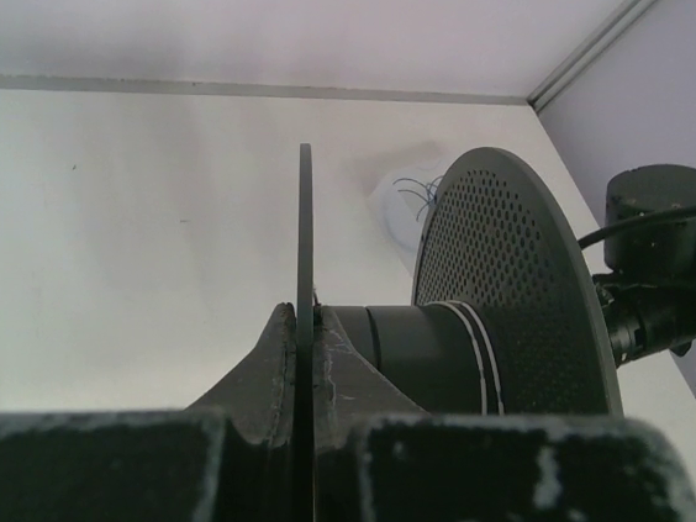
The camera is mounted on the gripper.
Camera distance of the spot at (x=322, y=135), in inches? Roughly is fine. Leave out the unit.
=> 28
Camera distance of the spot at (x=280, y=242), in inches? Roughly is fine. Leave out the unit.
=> 24
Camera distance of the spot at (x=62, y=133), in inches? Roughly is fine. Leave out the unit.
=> 21
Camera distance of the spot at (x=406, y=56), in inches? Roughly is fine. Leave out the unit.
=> 30
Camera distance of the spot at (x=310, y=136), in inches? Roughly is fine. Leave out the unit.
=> 27
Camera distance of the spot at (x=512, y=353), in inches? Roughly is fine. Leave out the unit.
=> 6
